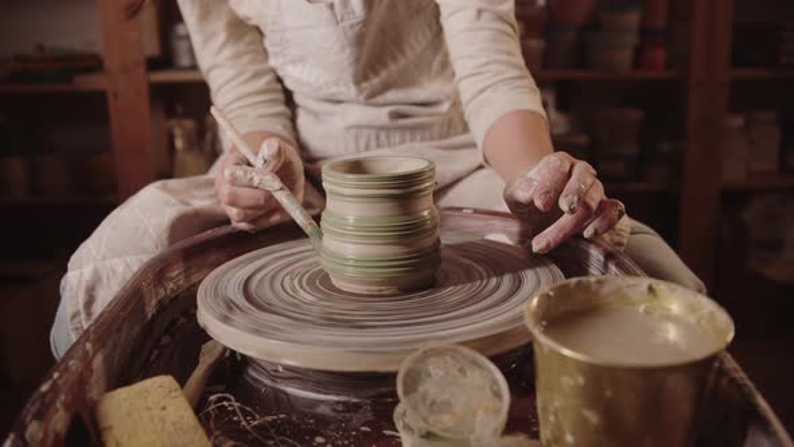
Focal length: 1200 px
(1) how long is the potter's wheel actually, not in the image
Reply in plain English.
Solution: I make the potter's wheel about 12.2 in.
